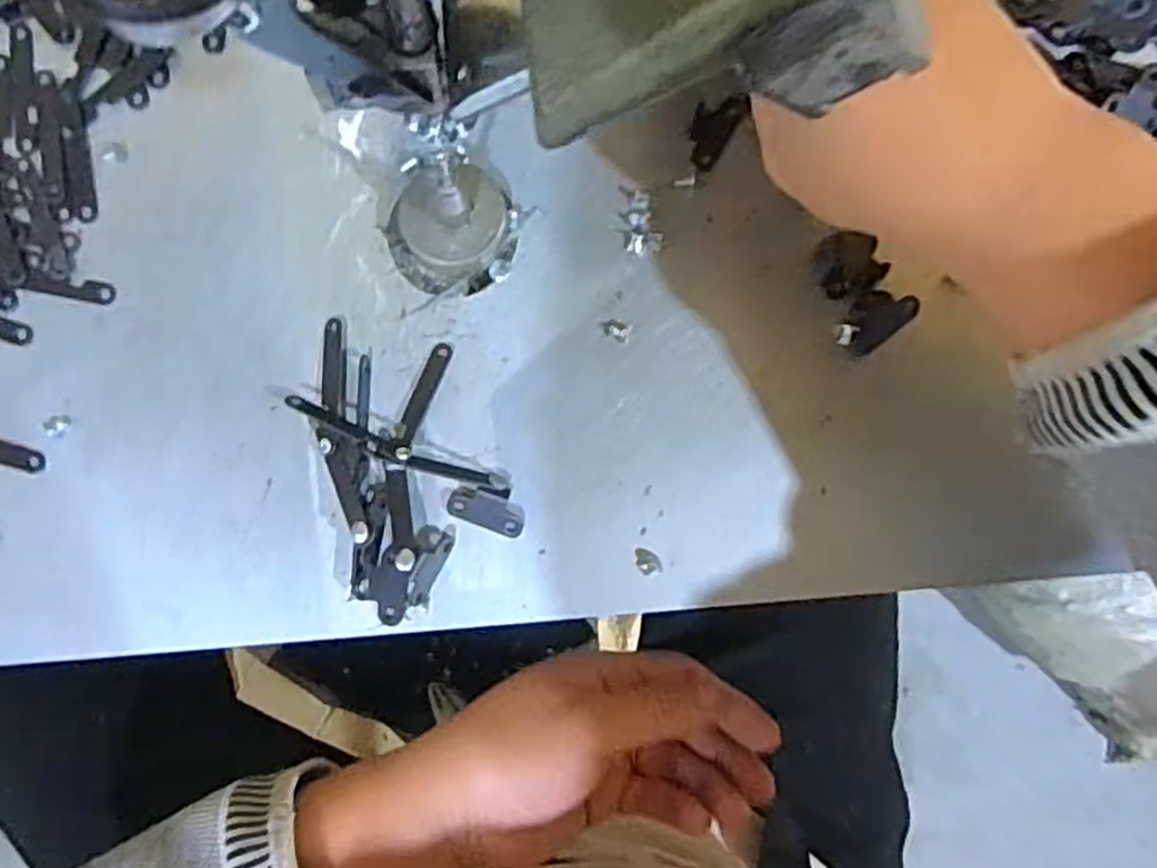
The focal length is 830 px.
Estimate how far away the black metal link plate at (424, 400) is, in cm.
31.5
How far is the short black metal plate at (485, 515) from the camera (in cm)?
31.0
